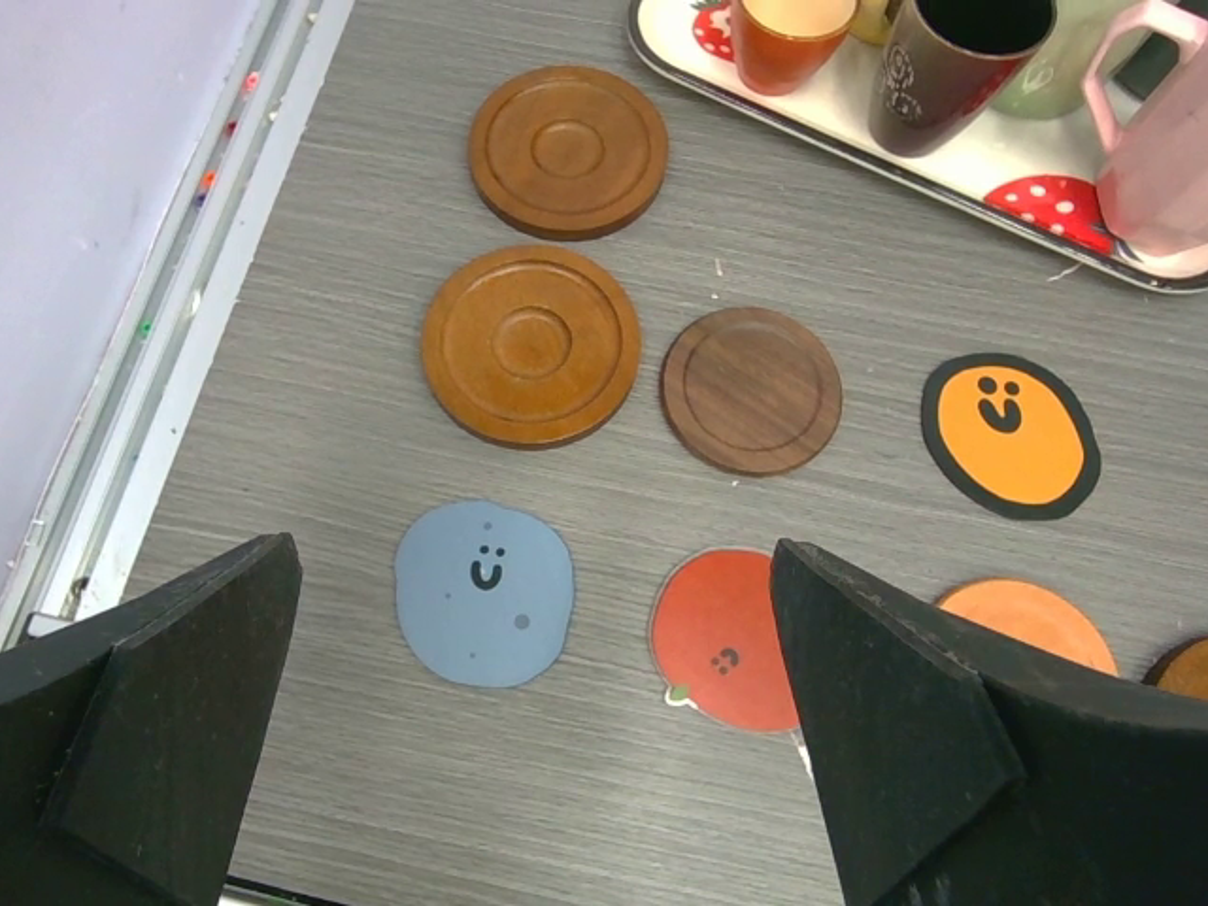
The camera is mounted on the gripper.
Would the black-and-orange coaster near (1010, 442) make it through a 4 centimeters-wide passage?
nope
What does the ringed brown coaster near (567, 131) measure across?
about 10.7 centimeters
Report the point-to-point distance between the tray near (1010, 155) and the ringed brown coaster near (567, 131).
about 24.7 centimeters
